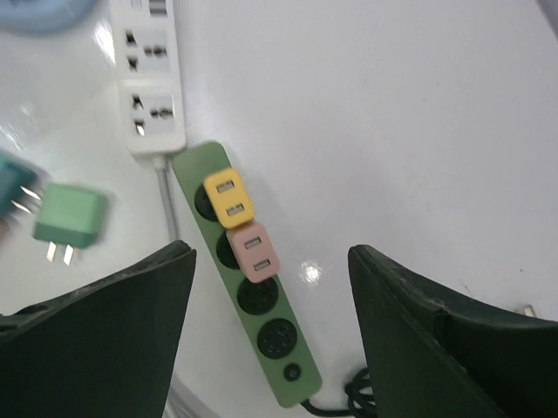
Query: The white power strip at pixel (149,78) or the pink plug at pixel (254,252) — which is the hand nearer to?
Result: I'd say the pink plug.
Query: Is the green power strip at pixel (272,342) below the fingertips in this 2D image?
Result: Yes.
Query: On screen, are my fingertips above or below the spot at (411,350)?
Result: The fingertips appear above the spot at (411,350) in the photo.
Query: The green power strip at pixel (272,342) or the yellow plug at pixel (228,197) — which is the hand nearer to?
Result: I'd say the yellow plug.
